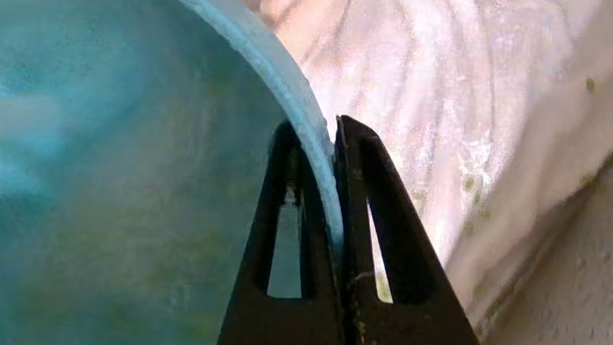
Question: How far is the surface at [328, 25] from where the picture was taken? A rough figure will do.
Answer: From the lens, the surface at [328, 25] is about 35 cm away.

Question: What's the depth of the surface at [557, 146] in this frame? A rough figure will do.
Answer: The distance between the lens and the surface at [557, 146] is 36 cm.

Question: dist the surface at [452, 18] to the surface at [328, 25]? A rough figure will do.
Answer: The actual distance between the surface at [452, 18] and the surface at [328, 25] is close to 8 cm.

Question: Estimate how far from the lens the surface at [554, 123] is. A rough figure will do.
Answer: The range from the camera to the surface at [554, 123] is 36 cm.

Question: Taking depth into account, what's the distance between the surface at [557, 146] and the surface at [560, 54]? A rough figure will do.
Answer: A string stretched from the surface at [557, 146] to the surface at [560, 54] would measure 6 cm.

